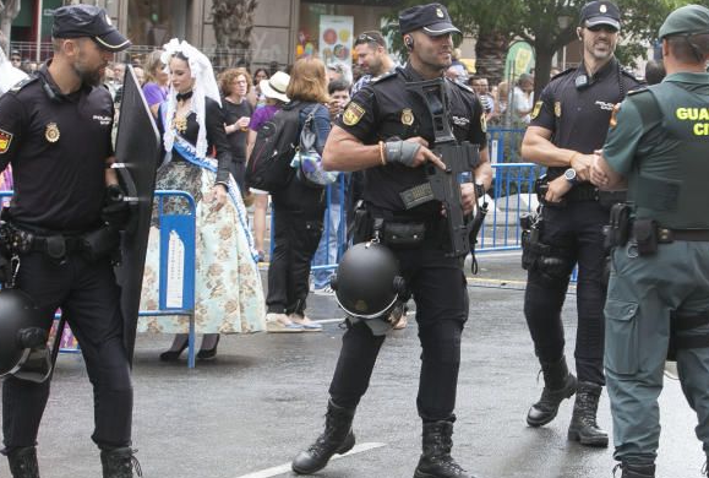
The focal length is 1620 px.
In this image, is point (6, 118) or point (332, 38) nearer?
point (6, 118)

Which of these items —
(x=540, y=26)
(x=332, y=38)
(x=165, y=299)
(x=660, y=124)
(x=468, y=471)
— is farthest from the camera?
(x=332, y=38)

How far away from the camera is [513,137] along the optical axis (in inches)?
790

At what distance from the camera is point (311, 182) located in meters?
11.1

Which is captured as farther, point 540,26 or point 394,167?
point 540,26

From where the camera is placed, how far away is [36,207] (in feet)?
20.1

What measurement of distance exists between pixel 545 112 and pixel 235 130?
475 cm

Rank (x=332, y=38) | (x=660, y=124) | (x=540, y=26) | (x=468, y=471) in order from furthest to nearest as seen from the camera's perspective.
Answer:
1. (x=332, y=38)
2. (x=540, y=26)
3. (x=468, y=471)
4. (x=660, y=124)

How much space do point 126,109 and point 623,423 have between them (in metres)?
2.21

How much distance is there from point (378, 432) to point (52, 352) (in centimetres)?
197

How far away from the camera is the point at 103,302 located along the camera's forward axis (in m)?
6.20

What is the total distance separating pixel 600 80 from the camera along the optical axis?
7.79 metres

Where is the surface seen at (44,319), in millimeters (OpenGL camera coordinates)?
(-1161, -300, -6106)

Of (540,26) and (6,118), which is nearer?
(6,118)

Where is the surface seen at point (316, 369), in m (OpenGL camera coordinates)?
(-0.23, -0.79, -9.81)

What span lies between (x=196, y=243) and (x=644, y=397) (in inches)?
174

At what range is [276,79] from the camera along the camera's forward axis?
487 inches

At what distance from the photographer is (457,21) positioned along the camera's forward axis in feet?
81.4

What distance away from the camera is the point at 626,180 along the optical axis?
6.21 meters

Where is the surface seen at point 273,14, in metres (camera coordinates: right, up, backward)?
(-1.80, 5.01, -36.04)

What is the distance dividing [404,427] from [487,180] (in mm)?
1612

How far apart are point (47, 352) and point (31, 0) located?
2808 cm

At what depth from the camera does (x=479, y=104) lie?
6.98 metres
